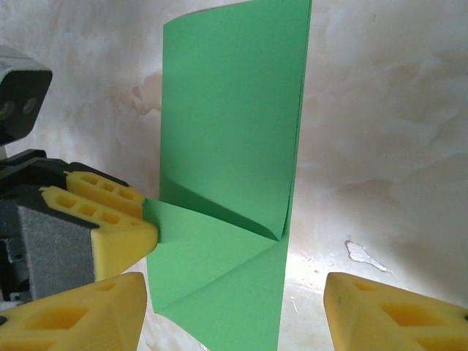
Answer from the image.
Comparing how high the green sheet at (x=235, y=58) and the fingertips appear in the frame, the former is higher.
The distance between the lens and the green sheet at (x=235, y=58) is 14.3 cm.
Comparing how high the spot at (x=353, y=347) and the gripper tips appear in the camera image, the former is lower.
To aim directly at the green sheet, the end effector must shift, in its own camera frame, up.
